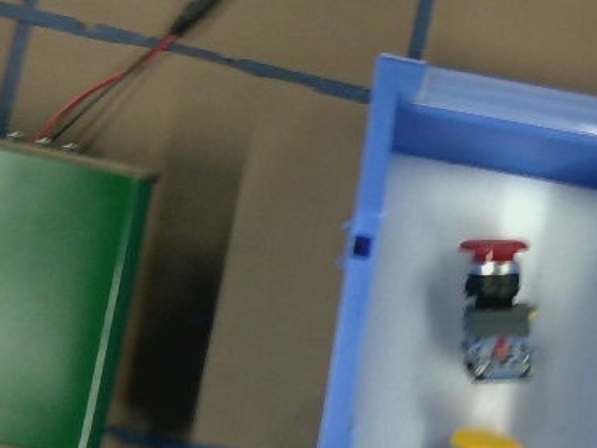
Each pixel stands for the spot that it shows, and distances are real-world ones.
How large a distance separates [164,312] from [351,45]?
7.93 inches

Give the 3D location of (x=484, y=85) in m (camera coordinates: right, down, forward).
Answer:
(0.102, -0.076, 0.401)

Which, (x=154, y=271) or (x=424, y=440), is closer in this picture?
(x=424, y=440)

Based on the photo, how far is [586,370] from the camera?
41.9cm

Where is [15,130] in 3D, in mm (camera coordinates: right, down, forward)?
(-172, -57, 473)

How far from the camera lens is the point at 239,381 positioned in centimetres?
46.2

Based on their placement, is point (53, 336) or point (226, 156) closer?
point (53, 336)

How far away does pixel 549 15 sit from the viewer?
457 mm

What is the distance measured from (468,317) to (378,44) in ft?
0.59

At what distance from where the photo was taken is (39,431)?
39.7 cm

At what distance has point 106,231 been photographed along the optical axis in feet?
1.31

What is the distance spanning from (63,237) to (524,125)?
249 mm

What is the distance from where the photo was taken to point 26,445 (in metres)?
0.40

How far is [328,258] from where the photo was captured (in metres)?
0.46

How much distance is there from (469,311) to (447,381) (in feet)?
0.16

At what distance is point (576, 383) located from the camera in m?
0.42

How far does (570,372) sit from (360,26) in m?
0.24

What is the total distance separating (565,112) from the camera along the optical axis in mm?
393

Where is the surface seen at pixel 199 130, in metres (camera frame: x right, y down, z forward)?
(-0.061, -0.058, 0.467)

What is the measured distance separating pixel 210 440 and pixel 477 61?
0.943 ft
